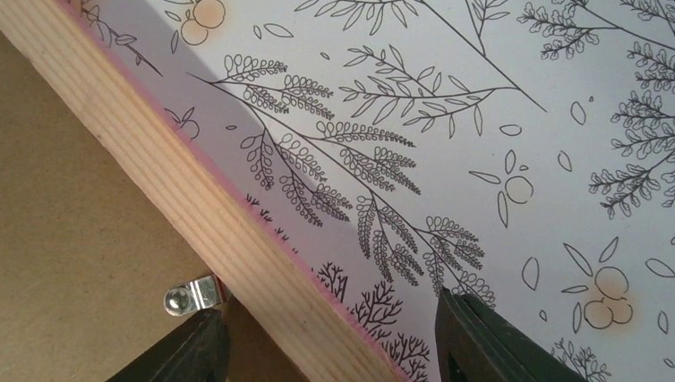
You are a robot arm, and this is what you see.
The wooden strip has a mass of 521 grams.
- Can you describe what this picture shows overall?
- A pale wooden strip with a pink edge runs diagonally across the view. On one side is a white sheet printed with black line drawings of leaves, branches and berries, and on the other is a plain brown surface with a small metal fitting. Two dark gripper fingers reach in from the bottom.
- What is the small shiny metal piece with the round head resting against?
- The brown surface
- Estimate how far from the lens the spot at pixel column 17, row 108 is.
- Estimated at 10.3 cm.
- Tell me the distance between the board at column 31, row 269 and the cloth at column 443, row 108.
- Looks like 12.3 cm.
- How far does the camera sit from the rail at column 148, row 162?
- That's 9.2 cm.
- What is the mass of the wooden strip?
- 521 grams
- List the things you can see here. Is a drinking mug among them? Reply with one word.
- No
